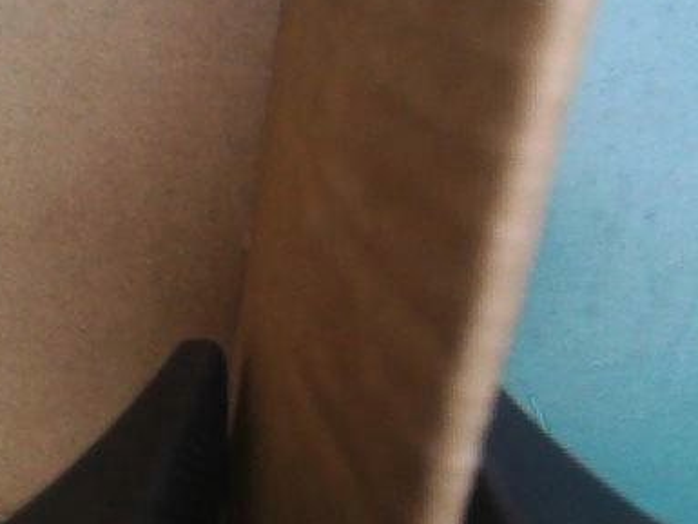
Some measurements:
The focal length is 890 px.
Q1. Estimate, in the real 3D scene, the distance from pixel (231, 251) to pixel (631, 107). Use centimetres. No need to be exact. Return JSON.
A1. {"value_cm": 7}

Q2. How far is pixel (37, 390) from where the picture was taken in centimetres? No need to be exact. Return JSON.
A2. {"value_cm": 16}

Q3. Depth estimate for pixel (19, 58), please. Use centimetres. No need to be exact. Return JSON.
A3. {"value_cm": 15}

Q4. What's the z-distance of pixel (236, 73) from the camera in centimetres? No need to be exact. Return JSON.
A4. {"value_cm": 15}

